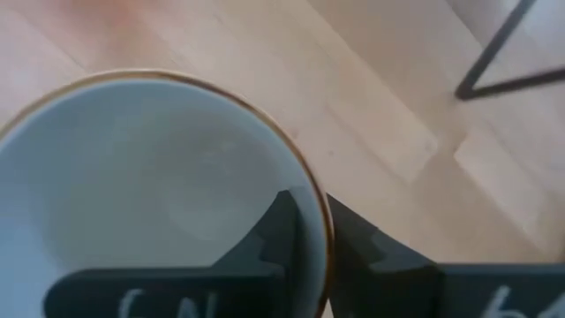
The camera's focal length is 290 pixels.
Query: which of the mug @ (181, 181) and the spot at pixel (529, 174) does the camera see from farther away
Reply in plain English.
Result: In this photo, of the mug @ (181, 181) and the spot at pixel (529, 174), the more distant one is the spot at pixel (529, 174).
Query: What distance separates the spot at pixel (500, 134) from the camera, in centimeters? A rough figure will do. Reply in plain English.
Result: The camera is separated from the spot at pixel (500, 134) by 26 centimeters.
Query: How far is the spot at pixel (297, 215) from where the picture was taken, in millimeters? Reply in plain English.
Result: The spot at pixel (297, 215) has a depth from the camera of 89 millimeters.
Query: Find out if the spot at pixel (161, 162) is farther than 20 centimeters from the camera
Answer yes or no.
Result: No.
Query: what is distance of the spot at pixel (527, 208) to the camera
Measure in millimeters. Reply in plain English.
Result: The range from the camera to the spot at pixel (527, 208) is 273 millimeters.
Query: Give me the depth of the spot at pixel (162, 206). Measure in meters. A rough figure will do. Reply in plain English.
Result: Measured from the camera, the spot at pixel (162, 206) is 0.12 meters away.
